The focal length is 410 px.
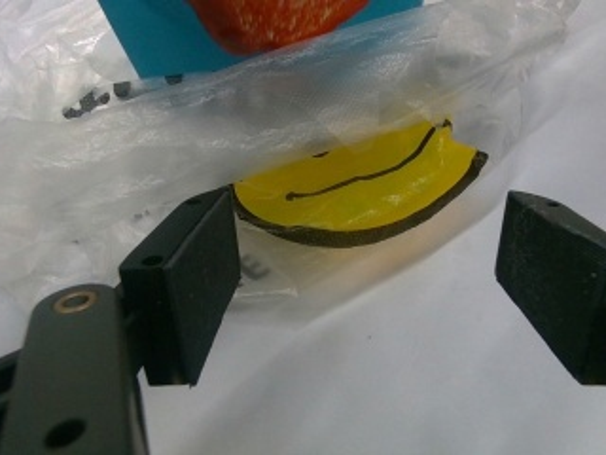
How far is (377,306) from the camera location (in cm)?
14.9

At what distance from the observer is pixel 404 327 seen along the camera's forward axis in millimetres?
144

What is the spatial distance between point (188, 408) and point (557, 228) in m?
0.116

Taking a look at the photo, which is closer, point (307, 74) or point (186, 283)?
point (186, 283)

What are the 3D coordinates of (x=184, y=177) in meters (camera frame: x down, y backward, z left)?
(-0.016, -0.137, 0.038)

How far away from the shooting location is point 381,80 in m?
0.143

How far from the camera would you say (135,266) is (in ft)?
0.239

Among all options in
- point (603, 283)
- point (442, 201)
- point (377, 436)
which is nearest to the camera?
point (603, 283)

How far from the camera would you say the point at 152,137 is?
0.441 ft

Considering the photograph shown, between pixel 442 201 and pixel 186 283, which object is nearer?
pixel 186 283

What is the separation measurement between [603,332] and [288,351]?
9.5cm

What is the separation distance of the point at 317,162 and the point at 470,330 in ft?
0.270

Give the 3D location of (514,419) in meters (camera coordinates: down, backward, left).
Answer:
(0.061, -0.125, -0.067)

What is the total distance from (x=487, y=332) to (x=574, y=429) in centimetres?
3.9

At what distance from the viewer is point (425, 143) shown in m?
0.152

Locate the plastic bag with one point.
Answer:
(82,190)

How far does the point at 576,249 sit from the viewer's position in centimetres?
7.4

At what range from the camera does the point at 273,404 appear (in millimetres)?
131
